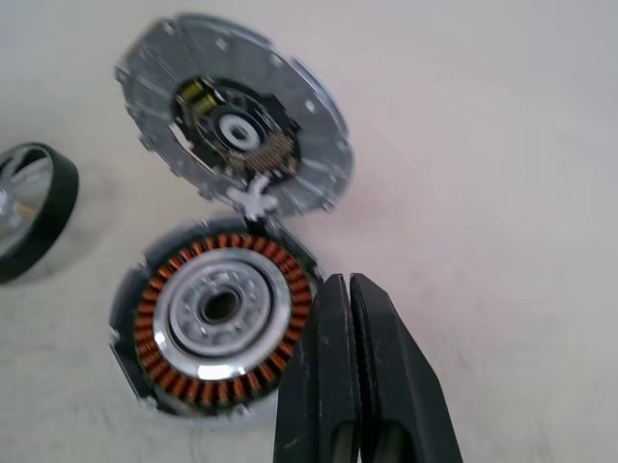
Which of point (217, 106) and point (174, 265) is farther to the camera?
point (174, 265)

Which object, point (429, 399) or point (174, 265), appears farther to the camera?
point (174, 265)

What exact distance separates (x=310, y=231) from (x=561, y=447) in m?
0.14

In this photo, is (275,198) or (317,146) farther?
(275,198)

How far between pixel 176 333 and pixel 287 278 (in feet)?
0.16

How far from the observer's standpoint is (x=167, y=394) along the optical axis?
0.14 metres

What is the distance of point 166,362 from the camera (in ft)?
0.49

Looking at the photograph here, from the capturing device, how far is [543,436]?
0.14 m

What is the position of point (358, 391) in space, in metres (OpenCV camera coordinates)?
(0.009, 0.027, 0.063)

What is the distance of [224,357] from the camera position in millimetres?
146

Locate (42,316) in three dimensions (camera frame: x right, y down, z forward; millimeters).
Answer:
(-130, 43, 187)

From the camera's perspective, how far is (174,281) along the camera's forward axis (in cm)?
16.5

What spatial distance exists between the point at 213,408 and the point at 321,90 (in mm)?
115

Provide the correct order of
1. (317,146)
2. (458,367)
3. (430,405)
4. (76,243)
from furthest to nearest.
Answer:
(76,243)
(458,367)
(317,146)
(430,405)

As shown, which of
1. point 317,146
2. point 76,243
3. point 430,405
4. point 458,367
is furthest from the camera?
point 76,243

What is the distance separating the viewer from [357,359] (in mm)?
72

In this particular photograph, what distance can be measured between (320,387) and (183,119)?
118 millimetres

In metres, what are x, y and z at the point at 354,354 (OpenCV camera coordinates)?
(0.009, 0.023, 0.069)

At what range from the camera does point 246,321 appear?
0.15m

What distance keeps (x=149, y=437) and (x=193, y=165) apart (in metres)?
0.11

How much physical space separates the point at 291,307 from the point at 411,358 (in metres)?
0.09

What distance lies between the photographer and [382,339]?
0.07m

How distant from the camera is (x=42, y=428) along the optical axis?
157 mm
